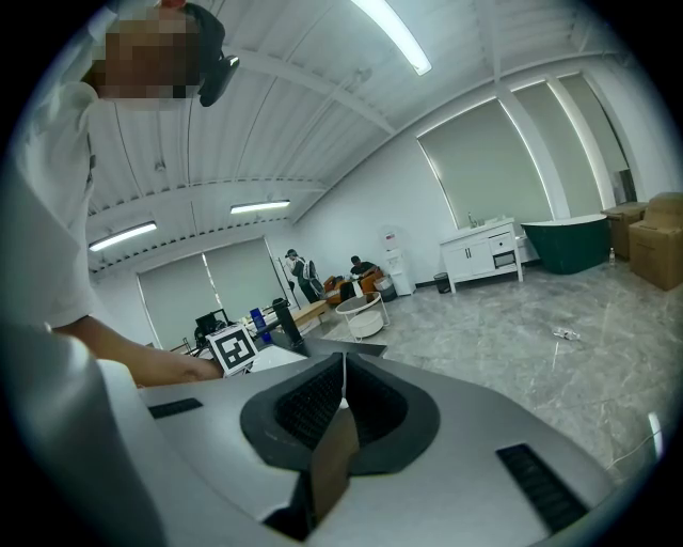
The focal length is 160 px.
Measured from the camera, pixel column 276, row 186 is 271 centimeters away.
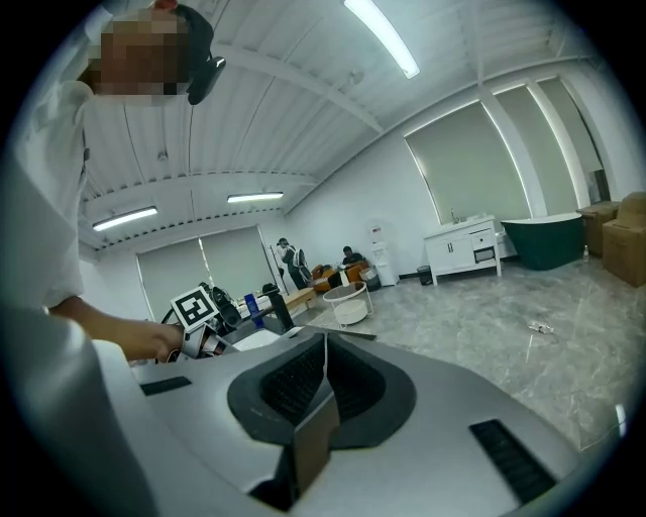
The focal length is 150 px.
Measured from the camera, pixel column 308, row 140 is 219 centimeters away.
